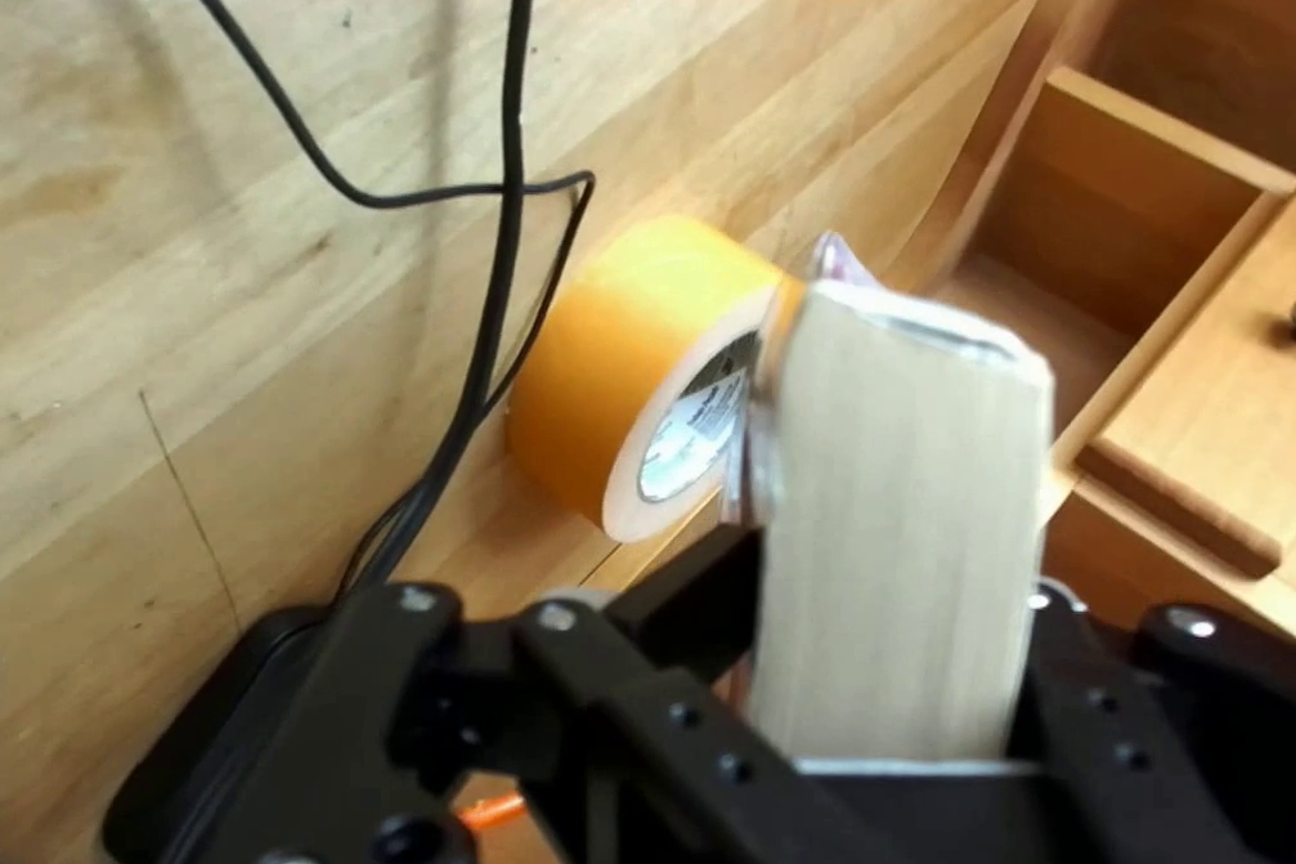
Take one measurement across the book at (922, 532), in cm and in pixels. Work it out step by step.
Real span ~ 3.8 cm
Edges: (765, 514), (1039, 546)
Apparent span = sqrt((1039 - 765)**2 + (546 - 514)**2) = 276 px
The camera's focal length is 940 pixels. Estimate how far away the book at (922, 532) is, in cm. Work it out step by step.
Distance = focal length * real span / apparent span = 940 * 3.8 / 276 = 12.9 cm
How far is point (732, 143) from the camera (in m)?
0.343
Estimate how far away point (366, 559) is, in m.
0.318
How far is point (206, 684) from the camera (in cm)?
28.8
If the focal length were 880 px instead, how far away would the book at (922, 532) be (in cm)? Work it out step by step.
Distance = focal length * real span / apparent span = 880 * 3.8 / 276 = 12.1 cm
